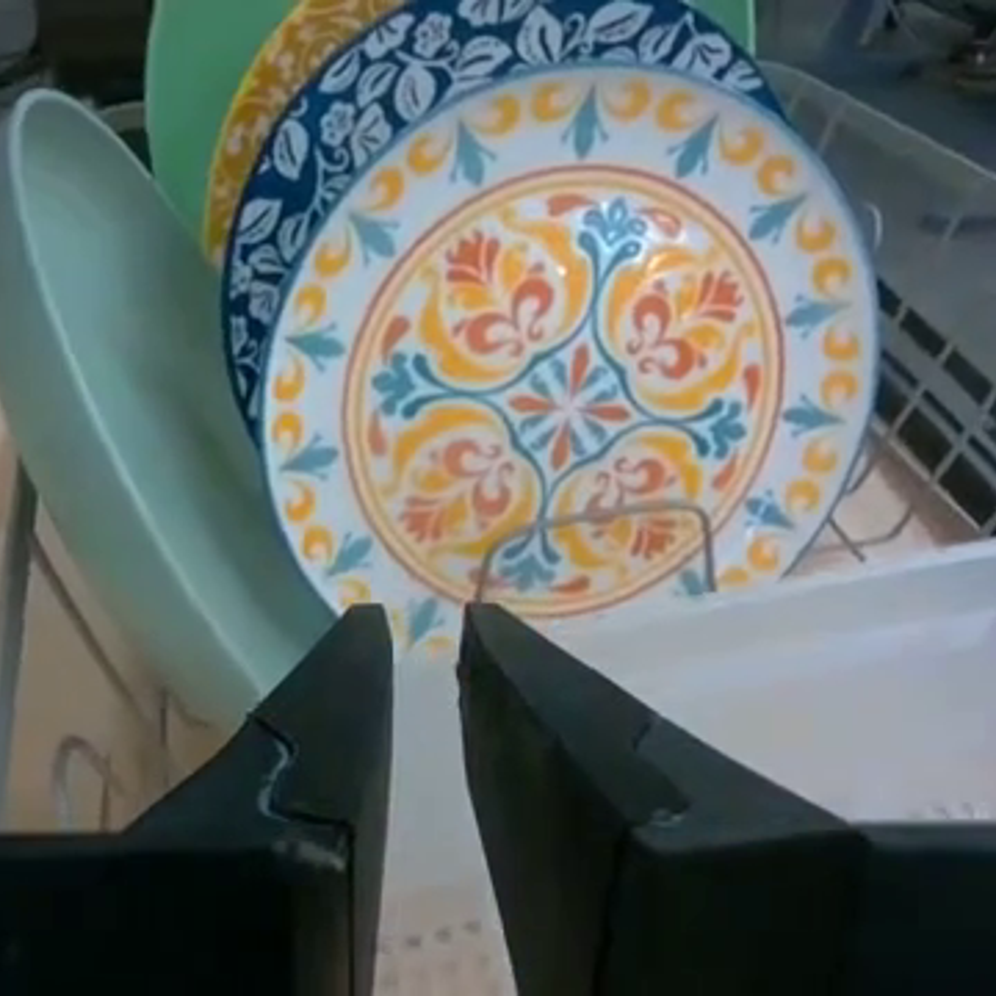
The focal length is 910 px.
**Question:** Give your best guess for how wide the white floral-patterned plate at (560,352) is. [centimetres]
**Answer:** 13.6 centimetres.

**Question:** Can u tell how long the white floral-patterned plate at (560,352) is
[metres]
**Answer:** 0.192 metres.

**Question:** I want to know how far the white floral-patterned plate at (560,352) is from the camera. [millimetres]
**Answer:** 285 millimetres.

